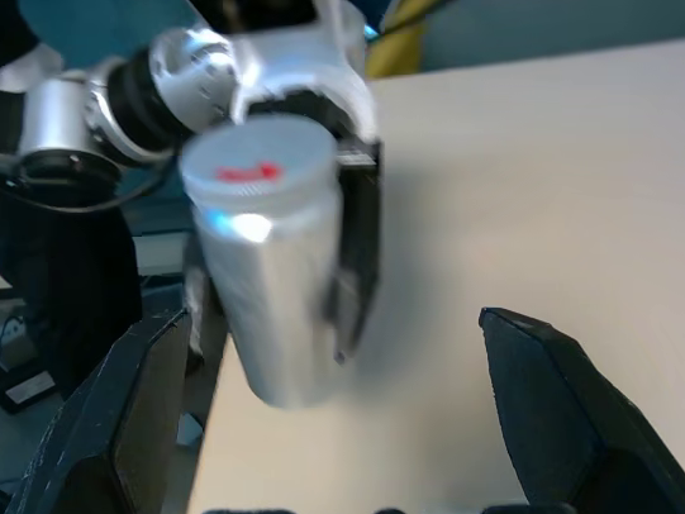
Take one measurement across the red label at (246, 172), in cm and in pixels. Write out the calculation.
Physical size ≈ 2.2 cm
Opposite edges: (216, 174), (281, 170)
Apparent size = √((281 - 216)² + (174 - 170)²) = 65 px
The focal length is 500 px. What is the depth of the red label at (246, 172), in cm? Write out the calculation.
Depth = focal length · physical size / apparent size = 500 · 2.2 / 65 = 16.9 cm
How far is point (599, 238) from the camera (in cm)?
39.9
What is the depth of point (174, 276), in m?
1.460
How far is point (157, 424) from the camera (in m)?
0.100
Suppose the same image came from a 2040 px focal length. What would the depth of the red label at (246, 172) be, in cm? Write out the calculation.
Depth = focal length · physical size / apparent size = 2040 · 2.2 / 65 = 69.0 cm
